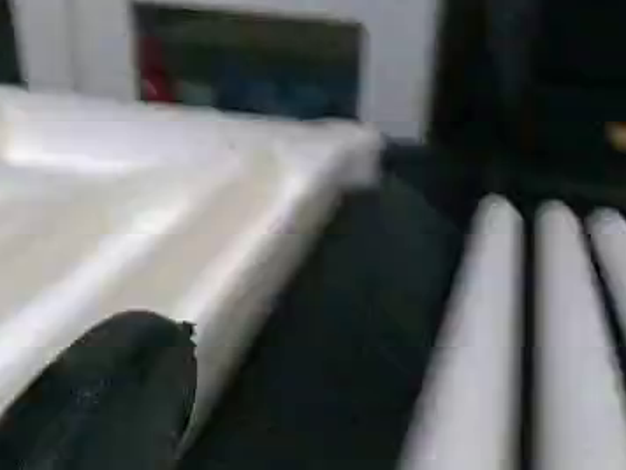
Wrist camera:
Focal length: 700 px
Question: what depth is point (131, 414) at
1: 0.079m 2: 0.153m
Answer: 1

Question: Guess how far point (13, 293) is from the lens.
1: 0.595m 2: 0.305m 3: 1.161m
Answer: 2

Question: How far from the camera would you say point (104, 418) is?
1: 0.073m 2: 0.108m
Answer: 1

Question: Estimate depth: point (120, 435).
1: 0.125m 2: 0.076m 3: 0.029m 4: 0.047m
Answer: 2

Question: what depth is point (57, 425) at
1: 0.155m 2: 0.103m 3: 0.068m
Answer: 3

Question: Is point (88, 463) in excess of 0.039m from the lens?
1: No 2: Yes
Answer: 2

